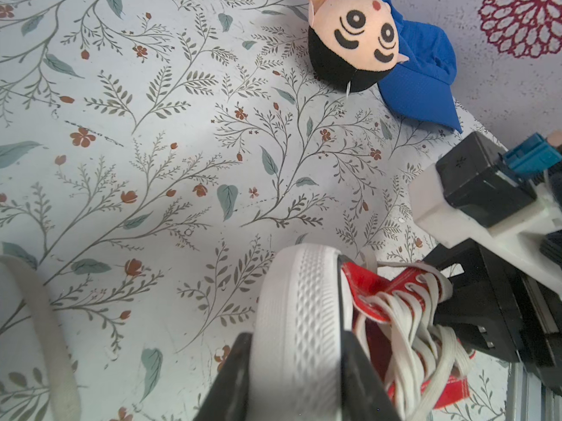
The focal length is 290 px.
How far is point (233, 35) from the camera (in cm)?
34.5
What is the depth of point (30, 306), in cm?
17.7
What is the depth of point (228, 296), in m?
0.226
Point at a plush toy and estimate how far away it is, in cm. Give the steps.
Pixel: (353, 35)
Opposite edges: (308, 36), (390, 10)
Apparent span = √((390 - 308)² + (36 - 10)²) = 86 px
Actual span ≈ 10.6 cm
Distance from the camera = focal length · actual span / apparent span = 290 · 10.6 / 86 = 35.7 cm
